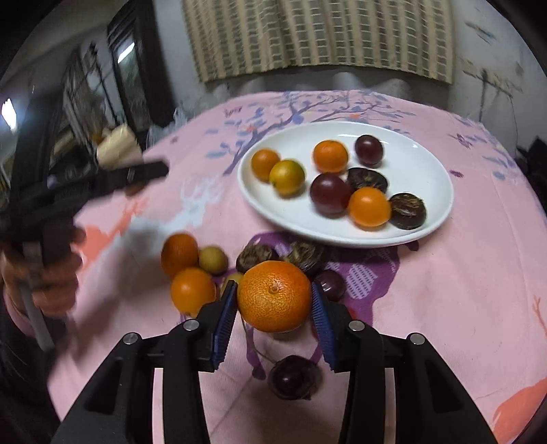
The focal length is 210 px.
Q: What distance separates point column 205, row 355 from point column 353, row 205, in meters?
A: 0.160 meters
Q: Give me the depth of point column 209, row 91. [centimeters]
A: 116.9 centimeters
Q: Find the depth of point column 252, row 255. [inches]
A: 6.6 inches
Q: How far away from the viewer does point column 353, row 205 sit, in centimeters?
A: 17.5 centimeters
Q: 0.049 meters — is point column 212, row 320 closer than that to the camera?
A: Nope
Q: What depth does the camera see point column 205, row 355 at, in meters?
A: 0.065 meters
